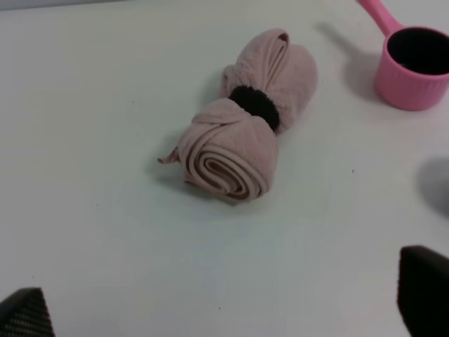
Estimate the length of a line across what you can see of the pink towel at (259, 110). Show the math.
Physical size ≈ 19.3 cm
Edge pixels: (203, 188), (305, 49)
Size in pixels = √((305 - 203)² + (188 - 49)²) = 172 px
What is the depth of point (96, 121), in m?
0.51
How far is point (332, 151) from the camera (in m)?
0.48
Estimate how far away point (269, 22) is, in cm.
62.0
